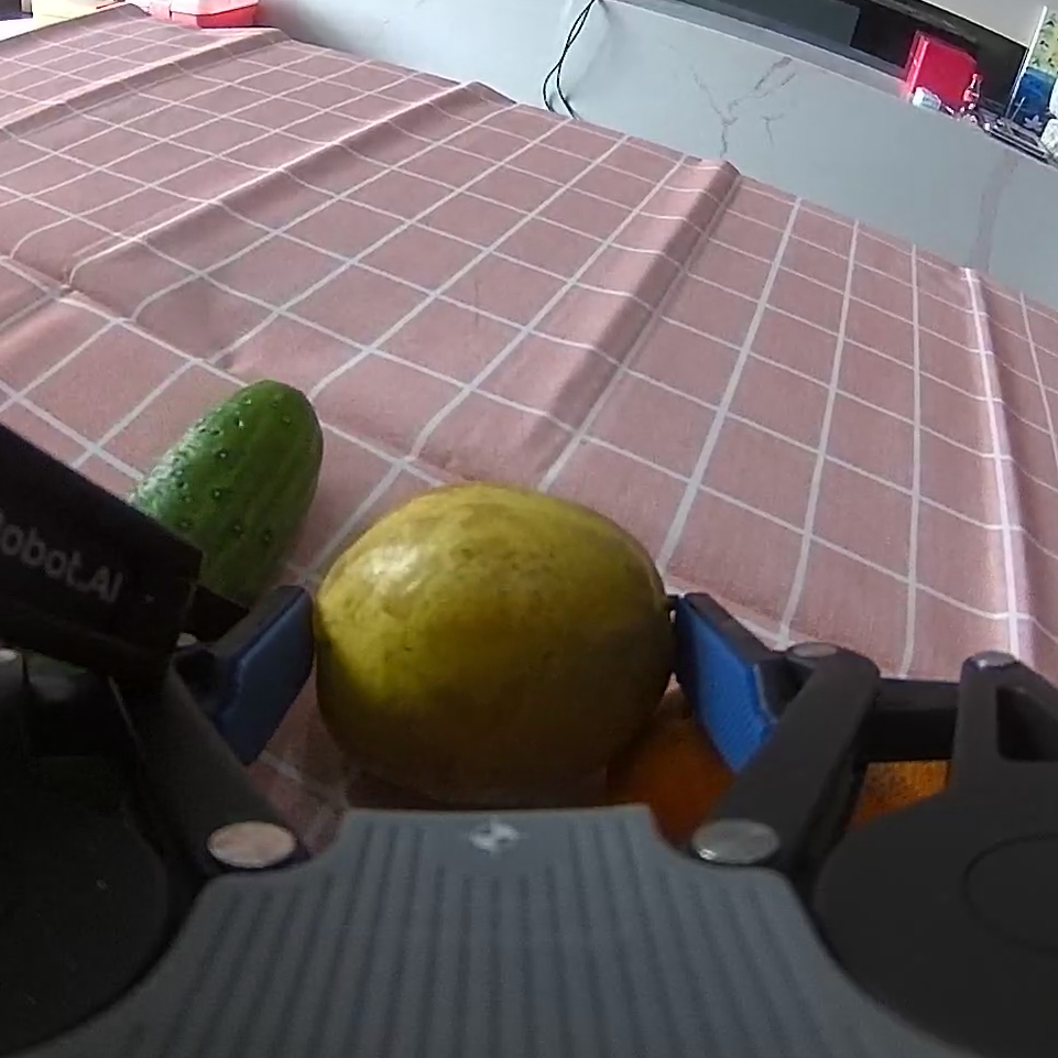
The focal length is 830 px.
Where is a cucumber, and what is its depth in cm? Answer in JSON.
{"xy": [236, 486], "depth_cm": 17.8}
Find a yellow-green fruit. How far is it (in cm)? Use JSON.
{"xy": [493, 634], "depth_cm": 11.4}
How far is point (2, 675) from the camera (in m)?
0.076
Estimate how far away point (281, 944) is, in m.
0.045
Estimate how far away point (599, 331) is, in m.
0.300
